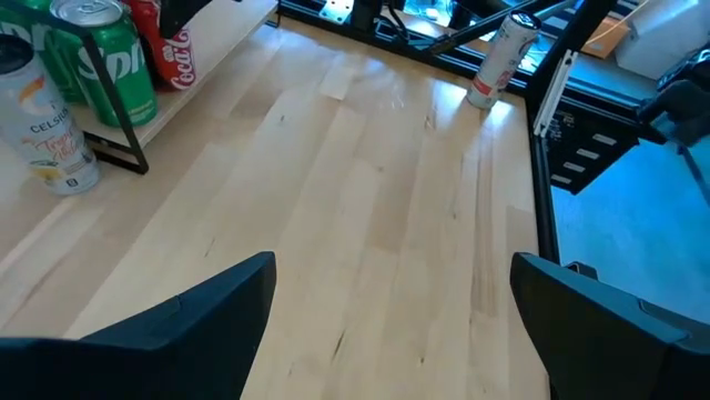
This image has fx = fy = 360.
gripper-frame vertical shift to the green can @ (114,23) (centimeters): up by 9.8
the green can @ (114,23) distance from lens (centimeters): 32.1
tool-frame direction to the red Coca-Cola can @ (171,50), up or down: up
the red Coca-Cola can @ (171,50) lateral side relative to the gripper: left
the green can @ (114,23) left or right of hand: left
